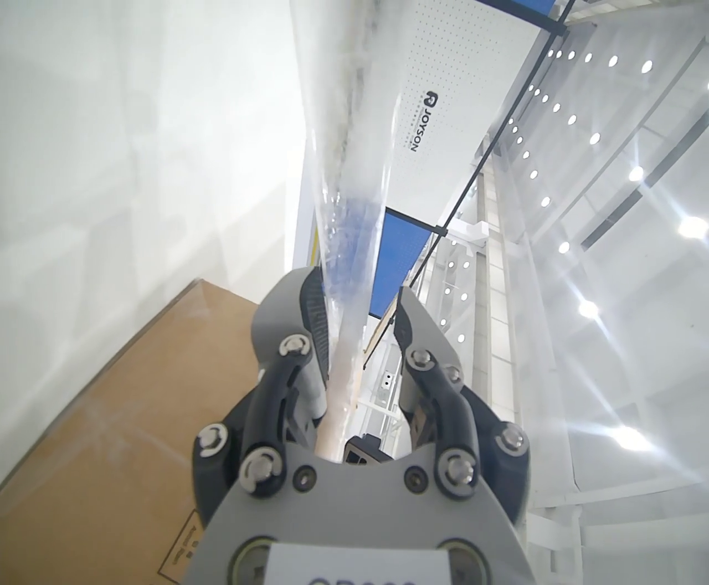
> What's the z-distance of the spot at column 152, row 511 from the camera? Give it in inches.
5 in
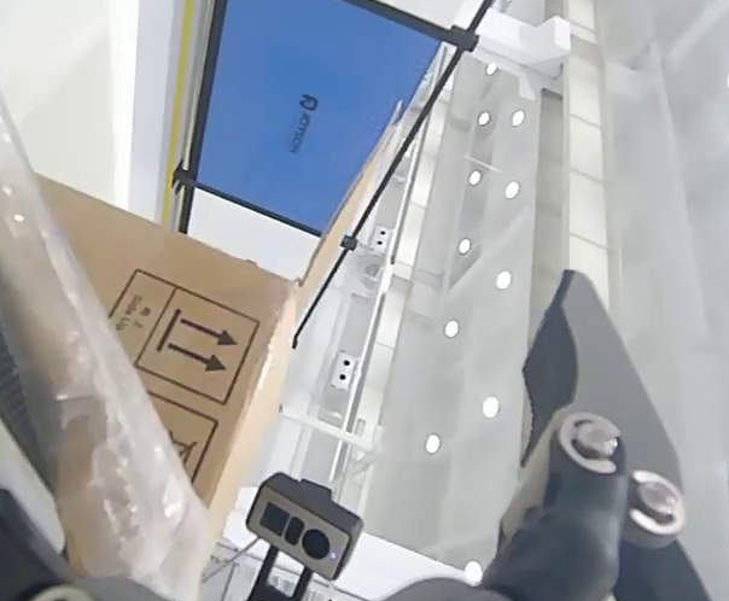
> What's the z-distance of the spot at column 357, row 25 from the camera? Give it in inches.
92 in
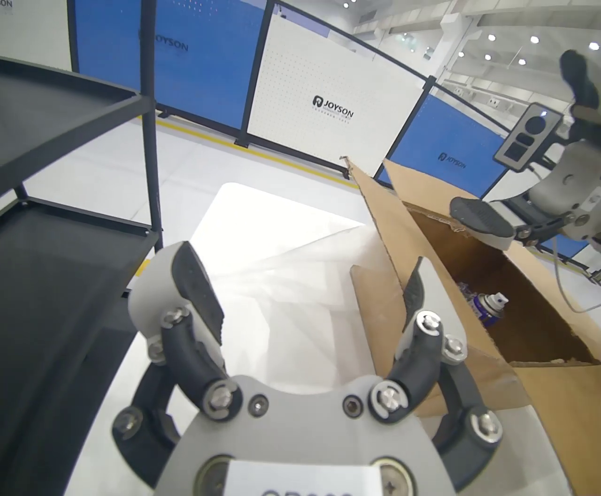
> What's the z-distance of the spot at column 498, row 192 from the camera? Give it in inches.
110 in
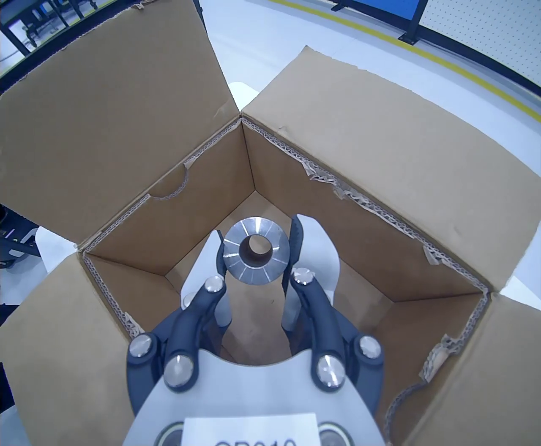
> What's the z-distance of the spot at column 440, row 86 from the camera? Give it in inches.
52 in
